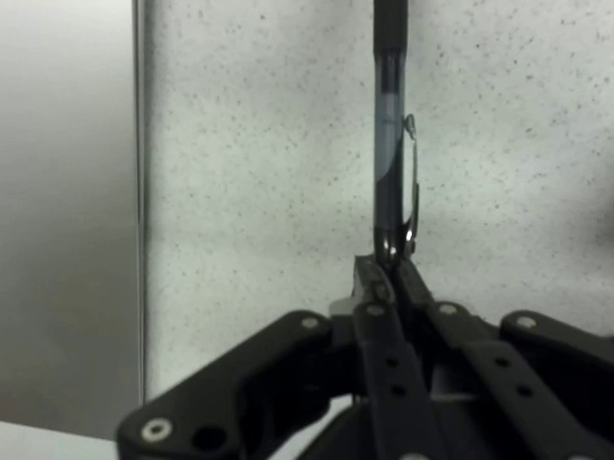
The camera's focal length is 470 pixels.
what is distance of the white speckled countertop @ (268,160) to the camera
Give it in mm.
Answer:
231
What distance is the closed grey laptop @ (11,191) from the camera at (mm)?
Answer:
235
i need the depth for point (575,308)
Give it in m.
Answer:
0.272
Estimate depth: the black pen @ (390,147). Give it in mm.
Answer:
158
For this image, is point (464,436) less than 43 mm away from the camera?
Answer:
No.
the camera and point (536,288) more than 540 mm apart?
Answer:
No.
